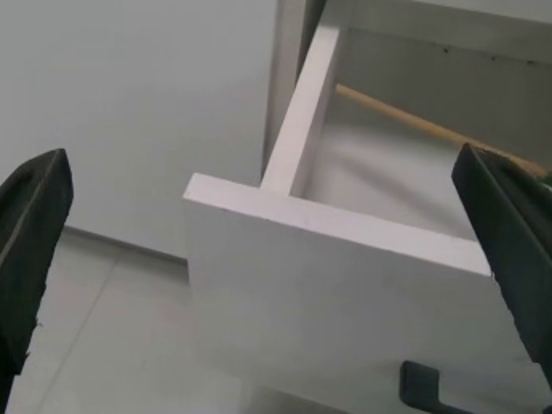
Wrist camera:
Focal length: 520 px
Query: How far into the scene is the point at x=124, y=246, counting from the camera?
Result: ~83.5 cm
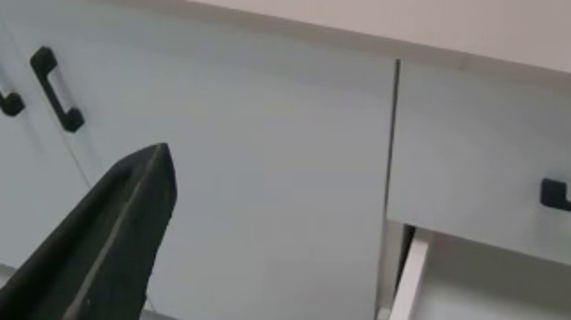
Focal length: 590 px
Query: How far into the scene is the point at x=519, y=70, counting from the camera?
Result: ~39.1 cm
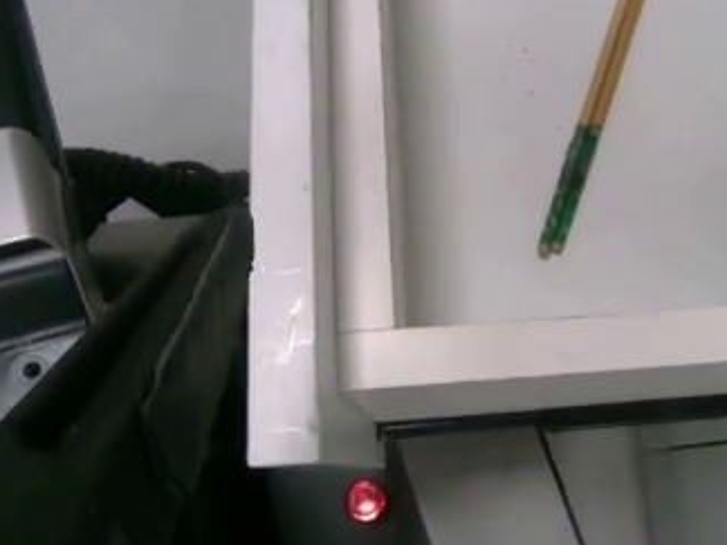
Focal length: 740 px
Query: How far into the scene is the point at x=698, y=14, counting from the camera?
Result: ~40.6 cm
